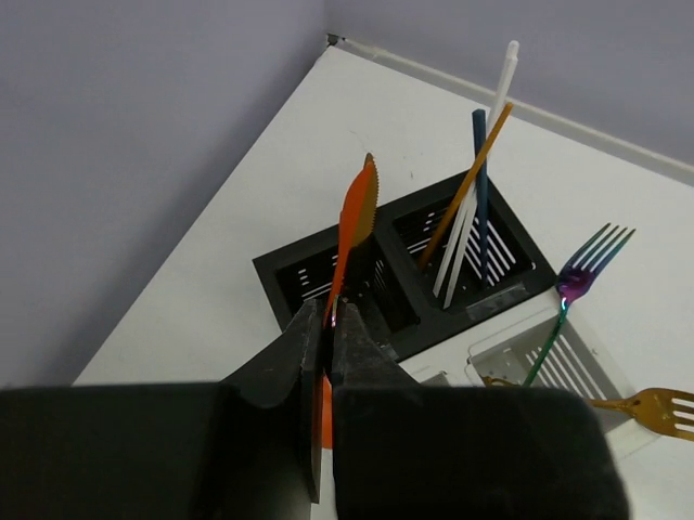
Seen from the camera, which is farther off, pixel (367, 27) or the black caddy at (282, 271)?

pixel (367, 27)

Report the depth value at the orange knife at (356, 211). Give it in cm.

28.3 cm

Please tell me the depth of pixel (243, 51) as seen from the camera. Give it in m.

0.447 m

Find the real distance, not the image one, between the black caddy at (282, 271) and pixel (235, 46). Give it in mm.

277 mm

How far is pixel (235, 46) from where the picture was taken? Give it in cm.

43.3 cm

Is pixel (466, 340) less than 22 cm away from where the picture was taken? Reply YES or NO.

NO

